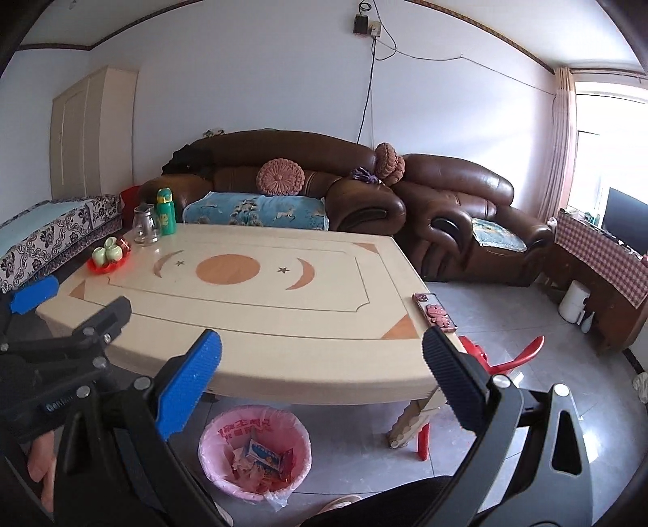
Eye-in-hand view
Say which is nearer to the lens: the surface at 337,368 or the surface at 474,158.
The surface at 337,368.
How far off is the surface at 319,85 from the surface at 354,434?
2.451 m.
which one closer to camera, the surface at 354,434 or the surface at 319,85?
The surface at 354,434.
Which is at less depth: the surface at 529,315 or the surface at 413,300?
The surface at 413,300.
